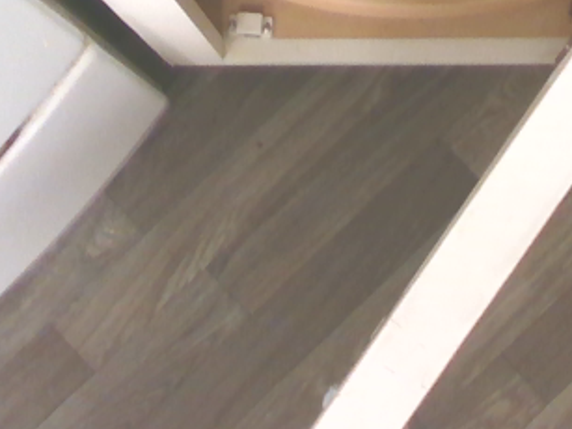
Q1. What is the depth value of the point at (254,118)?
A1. 1.11 m, roughly.

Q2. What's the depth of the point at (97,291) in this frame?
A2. It's 1.12 m away.

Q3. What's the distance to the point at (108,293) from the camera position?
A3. 1.12 m, roughly.

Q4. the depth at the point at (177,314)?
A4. That's 1.11 m.

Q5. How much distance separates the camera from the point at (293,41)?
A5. 1.04 m or so.

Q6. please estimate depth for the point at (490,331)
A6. Depth: 1.08 m.

